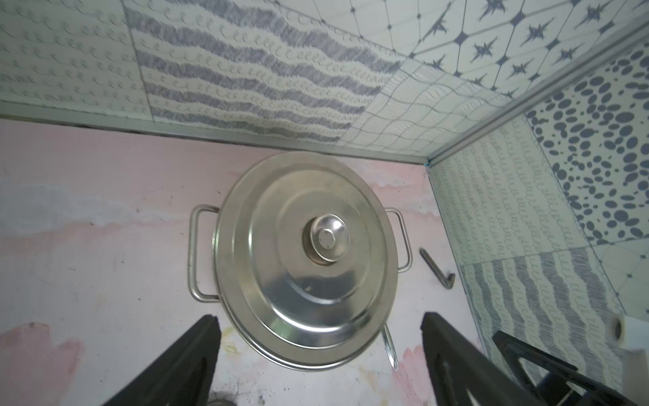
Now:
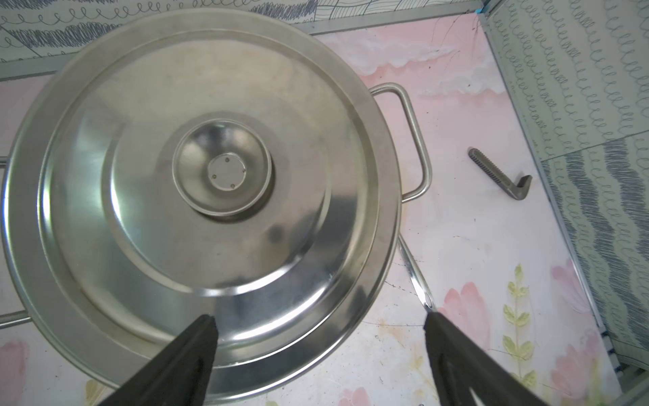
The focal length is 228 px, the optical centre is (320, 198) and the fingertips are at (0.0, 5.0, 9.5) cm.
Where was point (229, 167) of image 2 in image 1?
[327, 237]
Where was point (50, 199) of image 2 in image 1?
[252, 234]
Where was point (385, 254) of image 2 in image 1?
[391, 300]
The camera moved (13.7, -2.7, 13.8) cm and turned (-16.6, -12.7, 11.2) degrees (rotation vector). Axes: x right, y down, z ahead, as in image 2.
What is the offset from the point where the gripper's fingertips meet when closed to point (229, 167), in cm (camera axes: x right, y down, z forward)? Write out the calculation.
In image 1: (327, 237)
Lens distortion: small
Without the rotation = (327, 237) rotated by (16.6, 12.7, -11.2) degrees = (380, 164)
Parallax in x = 380 - 229 = 151 px
Pixels from centre = 380 - 320 = 60 px
Depth = (focal length * move right - pixels from centre * move ahead) / parallax = (228 * 13.7 - 60 * 13.8) / 151 = (3123.6 - 828) / 151 = 2295.6 / 151 = 15.2 cm
Right of the camera ~ -6.1 cm
Down from the camera ~ -1.9 cm
Offset = (right, down, depth) - fingertips = (-6.1, -1.9, 15.2) - (0.0, 5.0, 9.5) = (-6.1, -6.9, 5.7) cm
Between the fingers? no
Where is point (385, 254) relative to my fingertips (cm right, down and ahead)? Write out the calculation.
In image 1: (391, 300)
Lens distortion: small
Without the rotation = (391, 300) rotated by (16.6, 12.7, -11.2) degrees = (457, 214)
Parallax in x = 457 - 385 = 72 px
Pixels from centre = 457 - 320 = 137 px
Depth = (focal length * move right - pixels from centre * move ahead) / parallax = (228 * 13.7 - 137 * 13.8) / 72 = (3123.6 - 1890.6) / 72 = 1233 / 72 = 17.1 cm
Right of the camera ~ 4.9 cm
Down from the camera ~ 4.0 cm
Offset = (right, down, depth) - fingertips = (4.9, 4.0, 17.1) - (0.0, 5.0, 9.5) = (4.9, -1.0, 7.6) cm
Between the fingers? no
